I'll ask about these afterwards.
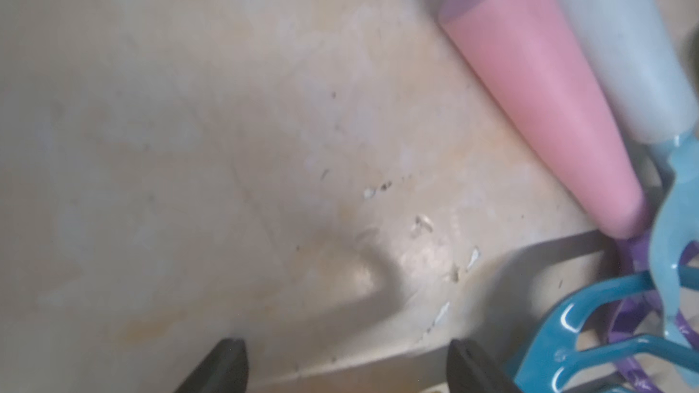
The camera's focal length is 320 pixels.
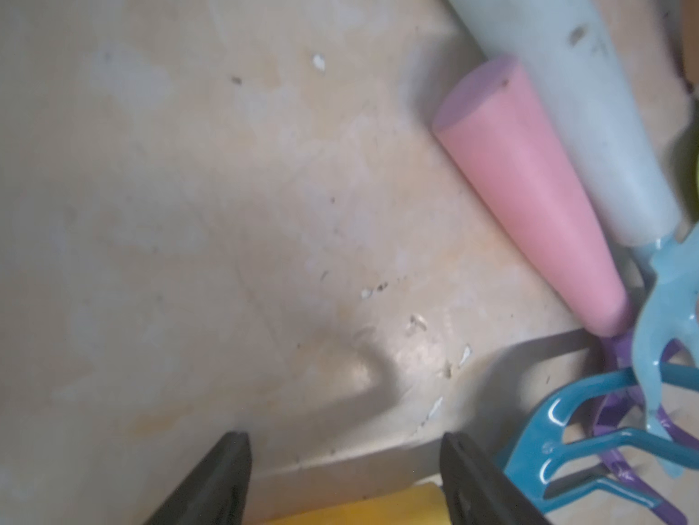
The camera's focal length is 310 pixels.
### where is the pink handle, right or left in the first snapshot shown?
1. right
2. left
1

